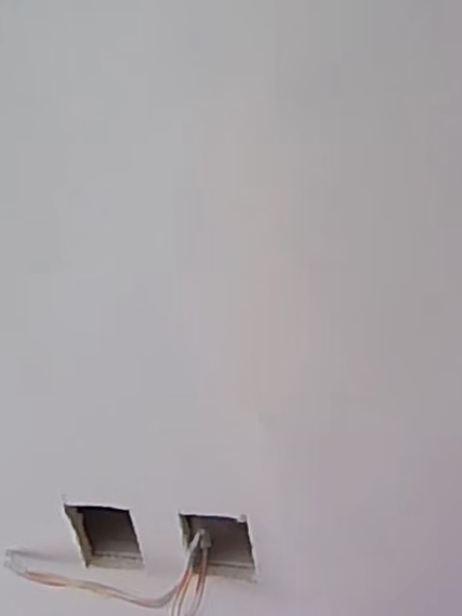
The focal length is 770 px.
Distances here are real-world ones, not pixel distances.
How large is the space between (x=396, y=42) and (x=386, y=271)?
148mm

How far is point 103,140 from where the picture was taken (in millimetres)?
863

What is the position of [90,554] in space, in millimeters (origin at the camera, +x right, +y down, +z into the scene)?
(-125, 220, 668)

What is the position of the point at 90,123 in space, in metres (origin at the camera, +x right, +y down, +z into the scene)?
(-0.146, -0.189, 0.855)

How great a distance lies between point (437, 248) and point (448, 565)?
0.265m

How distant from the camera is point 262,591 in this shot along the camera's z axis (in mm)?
629

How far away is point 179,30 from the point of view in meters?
0.878

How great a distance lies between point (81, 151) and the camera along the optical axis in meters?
0.859

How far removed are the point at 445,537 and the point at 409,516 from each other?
3.4 centimetres

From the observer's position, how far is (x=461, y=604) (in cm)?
62.1

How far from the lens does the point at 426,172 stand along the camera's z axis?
1.729ft

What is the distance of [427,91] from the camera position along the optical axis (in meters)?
0.523

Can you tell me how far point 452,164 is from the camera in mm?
519

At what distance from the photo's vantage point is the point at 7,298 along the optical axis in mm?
866

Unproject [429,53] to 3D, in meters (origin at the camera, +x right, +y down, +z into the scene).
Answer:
(0.129, -0.162, 0.517)
